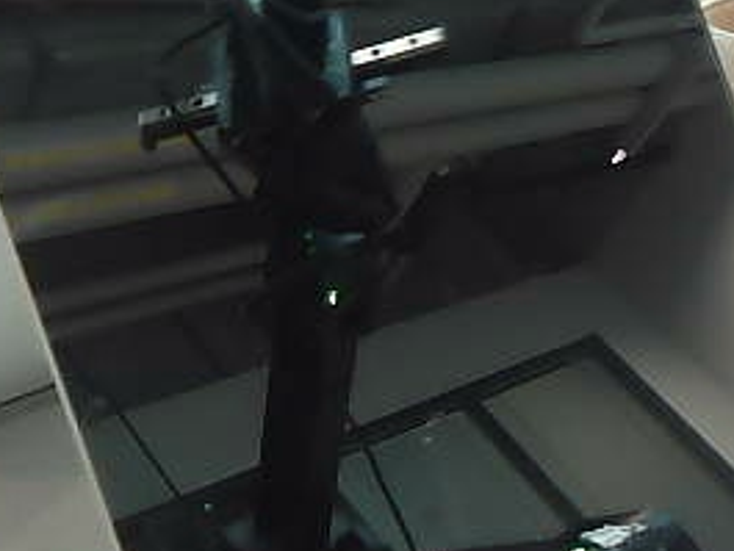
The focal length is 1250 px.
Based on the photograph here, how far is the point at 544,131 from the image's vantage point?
30.9 cm

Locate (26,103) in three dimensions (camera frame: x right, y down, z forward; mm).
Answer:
(-61, -31, 221)

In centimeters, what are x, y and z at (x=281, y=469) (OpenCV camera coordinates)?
(-1.7, 3.9, 25.1)

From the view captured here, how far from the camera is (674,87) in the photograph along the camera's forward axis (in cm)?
33.0

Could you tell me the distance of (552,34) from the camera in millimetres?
310

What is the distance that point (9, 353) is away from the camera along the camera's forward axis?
35.5 centimetres

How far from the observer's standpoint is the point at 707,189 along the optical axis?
1.094 feet

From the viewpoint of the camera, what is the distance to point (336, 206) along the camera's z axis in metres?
0.246

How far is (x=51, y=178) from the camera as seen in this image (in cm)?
22.3

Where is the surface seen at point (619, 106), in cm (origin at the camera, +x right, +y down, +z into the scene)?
(6.3, -4.2, 32.1)

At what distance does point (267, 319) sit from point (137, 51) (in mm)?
59

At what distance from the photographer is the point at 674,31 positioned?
33.0 centimetres

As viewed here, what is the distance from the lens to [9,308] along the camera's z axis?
0.322m

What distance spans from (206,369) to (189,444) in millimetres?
15
